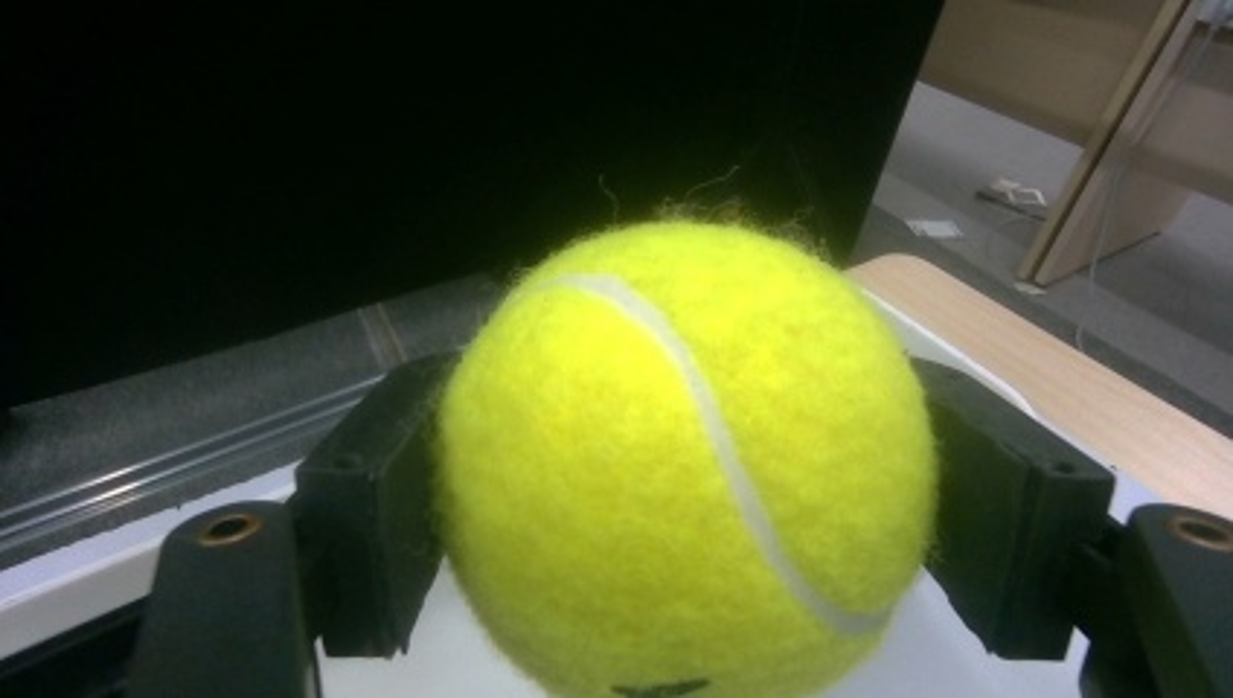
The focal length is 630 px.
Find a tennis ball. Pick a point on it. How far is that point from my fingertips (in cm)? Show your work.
Where the fingertips would meet: at (665, 385), depth: about 11.2 cm
Tennis ball: at (687, 475), depth: about 6.3 cm
Ahead = object depth - fingertip depth = 6.3 - 11.2 = -4.9 cm
Right of the fingertips: about -0.2 cm
Down from the fingertips: about 0.6 cm
Straight-line distance = sqrt(ahead^2 + right^2 + down^2) = sqrt((-4.9)^2 + (-0.2)^2 + 0.6^2) = 4.9 cm
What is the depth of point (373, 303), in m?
1.213
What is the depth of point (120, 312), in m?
1.004
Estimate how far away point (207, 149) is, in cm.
90.5
